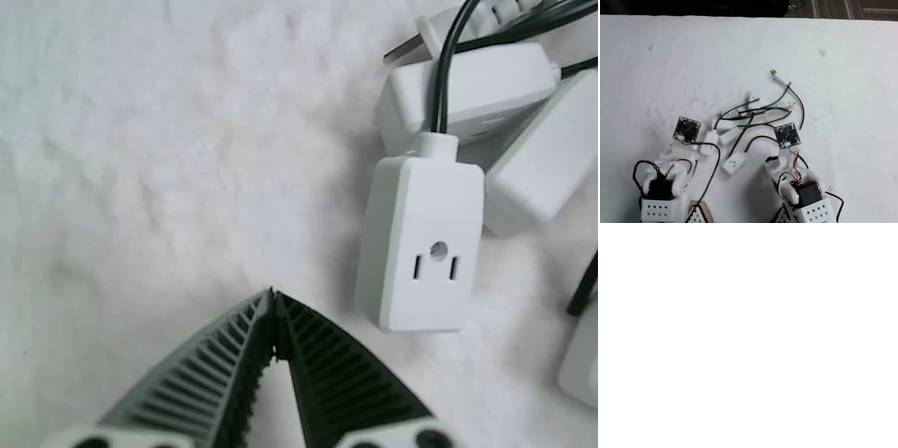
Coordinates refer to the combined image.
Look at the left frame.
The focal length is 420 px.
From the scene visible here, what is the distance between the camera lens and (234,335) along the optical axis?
108mm

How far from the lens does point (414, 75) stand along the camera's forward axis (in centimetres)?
12.4

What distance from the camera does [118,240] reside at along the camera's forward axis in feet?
0.534

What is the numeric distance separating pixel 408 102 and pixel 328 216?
48mm

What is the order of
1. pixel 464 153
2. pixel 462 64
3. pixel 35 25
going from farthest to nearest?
pixel 35 25 > pixel 464 153 > pixel 462 64

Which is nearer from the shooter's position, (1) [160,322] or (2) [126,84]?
(1) [160,322]

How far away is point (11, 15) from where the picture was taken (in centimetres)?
20.1

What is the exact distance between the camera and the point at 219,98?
0.559 feet

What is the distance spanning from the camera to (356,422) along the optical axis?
82 millimetres

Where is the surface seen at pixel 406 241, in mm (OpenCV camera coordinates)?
(28, 4, 109)

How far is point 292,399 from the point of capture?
139mm

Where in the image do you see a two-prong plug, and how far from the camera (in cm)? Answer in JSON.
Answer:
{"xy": [411, 45], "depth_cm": 16.0}

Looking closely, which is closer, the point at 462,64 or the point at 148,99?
the point at 462,64

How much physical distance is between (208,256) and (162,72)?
0.083 m

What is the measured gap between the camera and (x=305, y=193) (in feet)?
0.508

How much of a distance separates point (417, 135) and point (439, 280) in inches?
1.65

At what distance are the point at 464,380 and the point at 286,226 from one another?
0.077 metres

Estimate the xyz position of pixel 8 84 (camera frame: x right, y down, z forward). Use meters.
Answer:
(-0.131, -0.063, 0.190)
